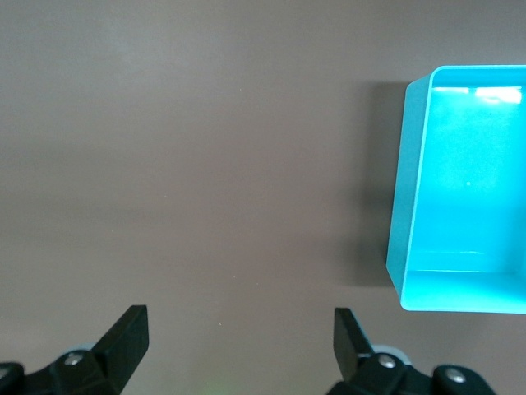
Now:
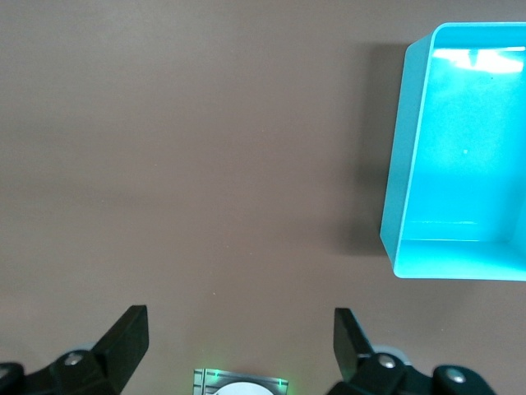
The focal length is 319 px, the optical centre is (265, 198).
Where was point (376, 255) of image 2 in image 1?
[382, 286]
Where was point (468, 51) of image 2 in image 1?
[467, 89]
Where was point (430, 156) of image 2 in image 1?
[433, 188]
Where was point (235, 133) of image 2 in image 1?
[243, 166]
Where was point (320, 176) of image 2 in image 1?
[326, 207]
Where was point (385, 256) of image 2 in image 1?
[391, 287]
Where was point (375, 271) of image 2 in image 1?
[382, 301]
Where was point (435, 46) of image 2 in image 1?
[434, 84]
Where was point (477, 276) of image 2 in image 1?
[485, 309]
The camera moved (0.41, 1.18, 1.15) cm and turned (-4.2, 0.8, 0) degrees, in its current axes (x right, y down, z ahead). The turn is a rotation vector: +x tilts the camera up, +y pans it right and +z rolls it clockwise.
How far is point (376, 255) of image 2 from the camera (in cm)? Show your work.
In image 1: (382, 286)
Lens distortion: small
With the camera's turn undone = (382, 286) rotated by (4.2, -0.8, 0) degrees = (375, 261)
Parallax in y = 261 - 255 = 6 px, too small to triangulate
Estimated depth: about 54.9 cm
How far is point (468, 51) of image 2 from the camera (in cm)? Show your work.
In image 1: (467, 89)
Lens distortion: small
With the camera's turn undone = (467, 89) rotated by (4.2, -0.8, 0) degrees = (466, 63)
Parallax in y = 63 - 51 = 12 px
Pixels from centre = 63 - 198 = -135 px
Depth = (focal length * move down - pixels from centre * move ahead) / parallax = (319 * 1.18 - (-135) * 1.15) / 12 = (376.42 - (-155.25)) / 12 = 531.67 / 12 = 44.3 cm
